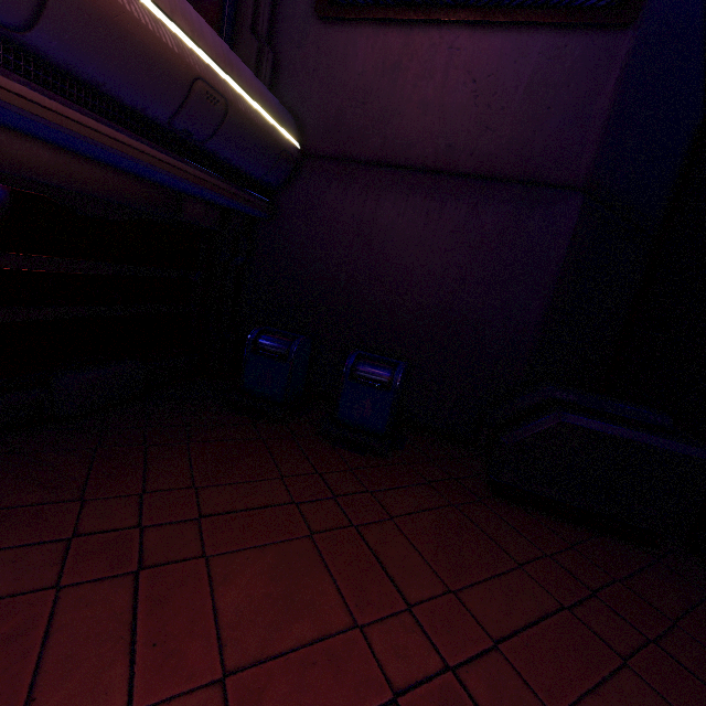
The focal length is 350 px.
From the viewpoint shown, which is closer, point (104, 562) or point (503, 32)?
point (104, 562)

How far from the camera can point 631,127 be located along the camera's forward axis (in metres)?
5.07

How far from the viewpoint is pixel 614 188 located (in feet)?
17.4

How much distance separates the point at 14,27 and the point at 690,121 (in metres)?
8.92

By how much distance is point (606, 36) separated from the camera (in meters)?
4.59

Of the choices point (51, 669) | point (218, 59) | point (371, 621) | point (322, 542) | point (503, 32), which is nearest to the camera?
point (51, 669)

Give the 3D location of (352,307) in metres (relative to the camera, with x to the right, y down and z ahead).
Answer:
(-0.01, -0.79, 6.10)

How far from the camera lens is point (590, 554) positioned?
3.68 metres

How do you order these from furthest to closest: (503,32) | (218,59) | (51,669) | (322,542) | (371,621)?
(503,32), (218,59), (322,542), (371,621), (51,669)

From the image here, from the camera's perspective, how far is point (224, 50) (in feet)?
13.1

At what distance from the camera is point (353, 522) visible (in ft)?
11.2

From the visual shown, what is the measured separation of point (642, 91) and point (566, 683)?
695 centimetres

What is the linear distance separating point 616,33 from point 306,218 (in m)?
4.83

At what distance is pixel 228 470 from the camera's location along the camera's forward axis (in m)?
3.83

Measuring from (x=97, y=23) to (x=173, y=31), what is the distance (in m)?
0.83

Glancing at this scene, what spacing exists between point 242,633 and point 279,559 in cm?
62

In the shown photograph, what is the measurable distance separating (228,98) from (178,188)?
1.35 m

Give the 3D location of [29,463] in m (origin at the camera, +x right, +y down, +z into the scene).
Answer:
(-3.04, 1.04, 3.31)

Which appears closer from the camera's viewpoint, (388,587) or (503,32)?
(388,587)

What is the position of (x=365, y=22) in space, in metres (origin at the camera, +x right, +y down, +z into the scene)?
(0.19, -5.02, 5.36)

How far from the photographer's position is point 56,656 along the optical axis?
1914mm

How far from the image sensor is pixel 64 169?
368 centimetres

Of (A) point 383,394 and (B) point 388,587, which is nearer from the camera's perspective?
(B) point 388,587
